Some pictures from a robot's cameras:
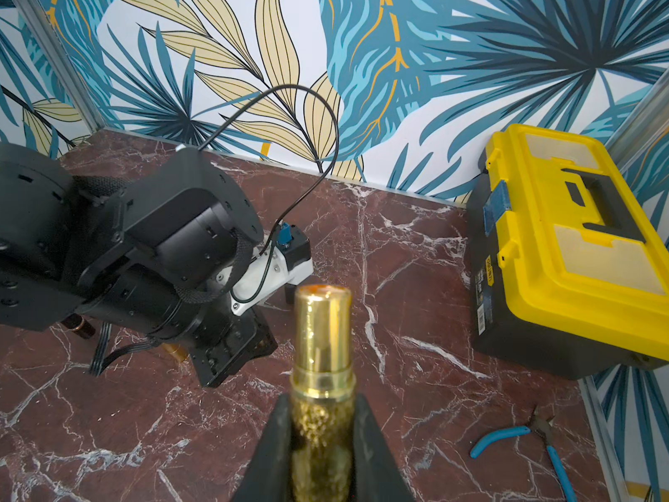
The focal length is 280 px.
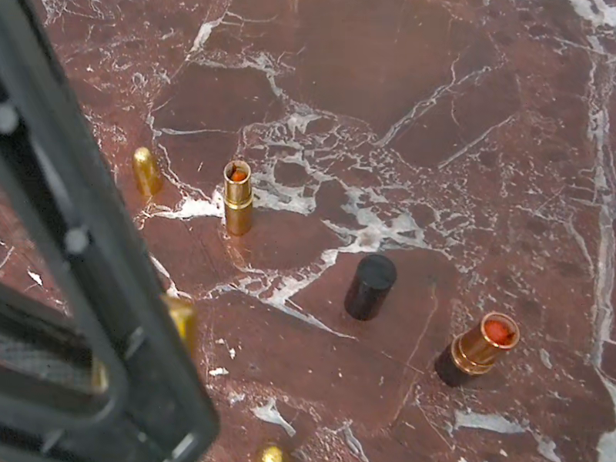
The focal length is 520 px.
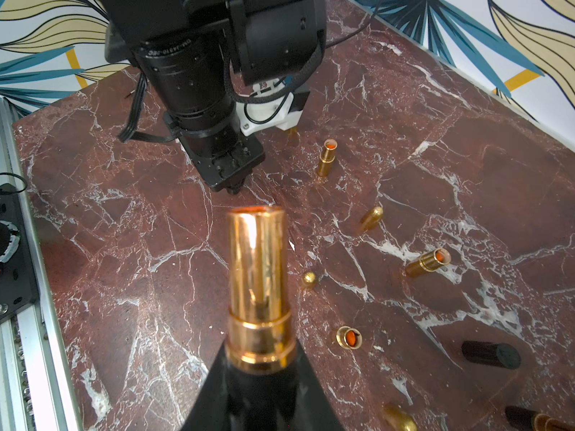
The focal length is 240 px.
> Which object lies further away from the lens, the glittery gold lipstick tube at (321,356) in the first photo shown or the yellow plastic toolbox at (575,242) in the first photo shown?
the yellow plastic toolbox
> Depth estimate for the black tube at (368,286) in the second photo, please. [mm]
312 mm
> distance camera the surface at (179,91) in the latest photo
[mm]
159 mm
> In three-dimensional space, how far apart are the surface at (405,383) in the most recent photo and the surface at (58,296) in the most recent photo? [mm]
428 mm
